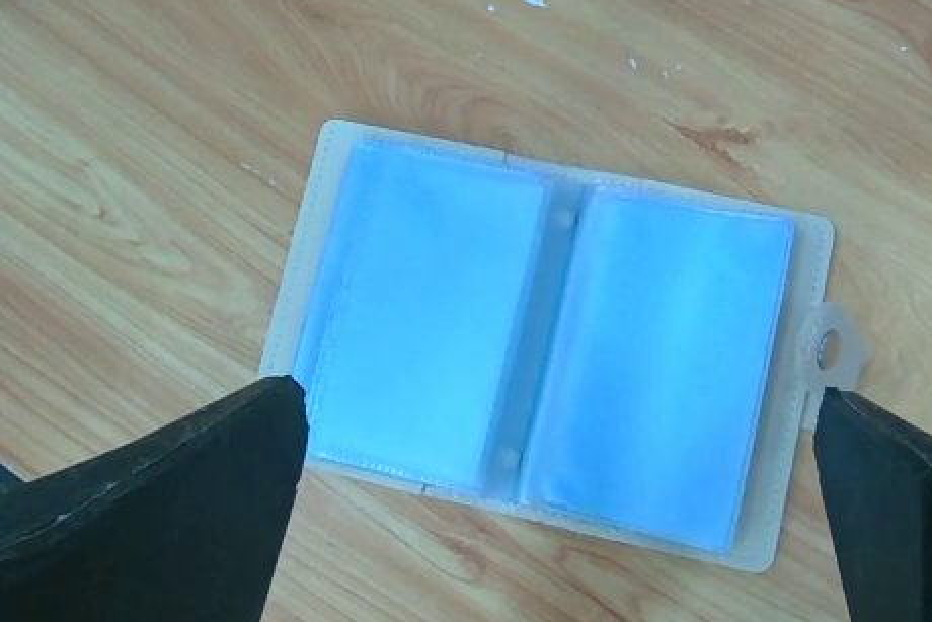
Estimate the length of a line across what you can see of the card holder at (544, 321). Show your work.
Actual size ≈ 10.0 cm
Opposite edges: (526, 515), (602, 175)
Apparent size = √((602 − 526)² + (515 − 175)²) = 348 px
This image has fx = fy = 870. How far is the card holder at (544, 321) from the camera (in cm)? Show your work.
Depth = focal length × actual size / apparent size = 870 × 10.0 / 348 = 25.0 cm
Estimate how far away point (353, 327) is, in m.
0.25
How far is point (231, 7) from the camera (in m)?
0.28
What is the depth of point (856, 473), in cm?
12.5
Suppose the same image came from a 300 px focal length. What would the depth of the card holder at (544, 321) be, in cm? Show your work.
Depth = focal length × actual size / apparent size = 300 × 10.0 / 348 = 8.6 cm
